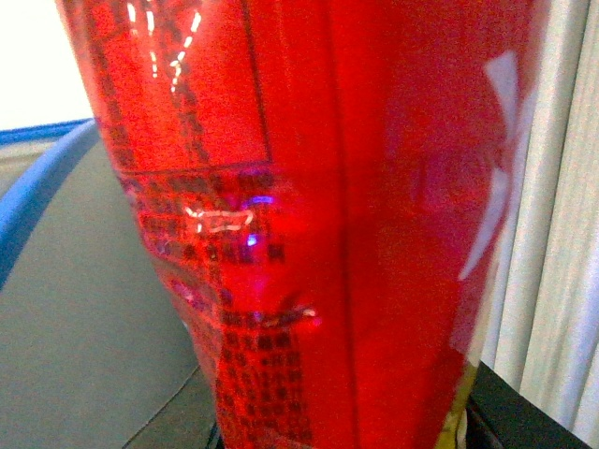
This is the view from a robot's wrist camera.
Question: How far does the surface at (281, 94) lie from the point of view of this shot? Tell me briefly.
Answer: Roughly 0.064 m.

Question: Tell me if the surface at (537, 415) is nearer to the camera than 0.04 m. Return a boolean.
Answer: False

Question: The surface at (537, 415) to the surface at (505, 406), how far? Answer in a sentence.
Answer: That's roughly 0.005 m.

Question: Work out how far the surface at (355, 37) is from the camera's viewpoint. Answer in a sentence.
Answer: Its depth is about 0.062 m.

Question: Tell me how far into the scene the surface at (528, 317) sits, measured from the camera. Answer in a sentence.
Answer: The surface at (528, 317) sits about 0.444 m away.

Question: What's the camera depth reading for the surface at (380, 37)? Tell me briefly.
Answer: 0.063 m or so.

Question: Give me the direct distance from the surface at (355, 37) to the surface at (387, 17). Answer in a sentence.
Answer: It's about 0.007 m.

